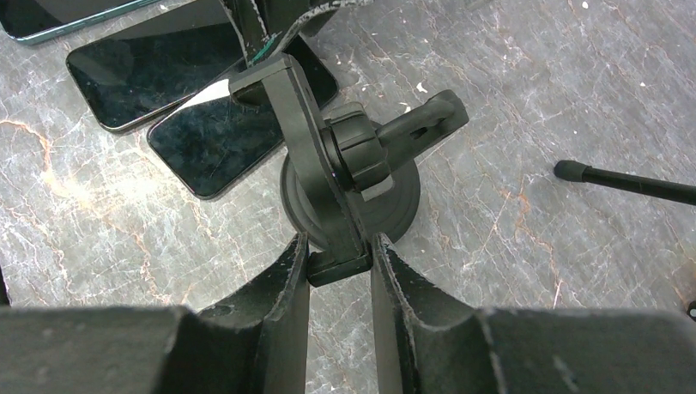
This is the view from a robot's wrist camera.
The black phone stand at (x=348, y=154): less than 30 cm from camera? Answer yes or no.
Yes

Point (x=187, y=26): less than 20 cm from camera? Answer yes or no.
No

Point (x=170, y=199): less than 10 cm from camera? Answer yes or no.
No

Point (x=389, y=348): less than 5 cm from camera? Answer yes or no.
No

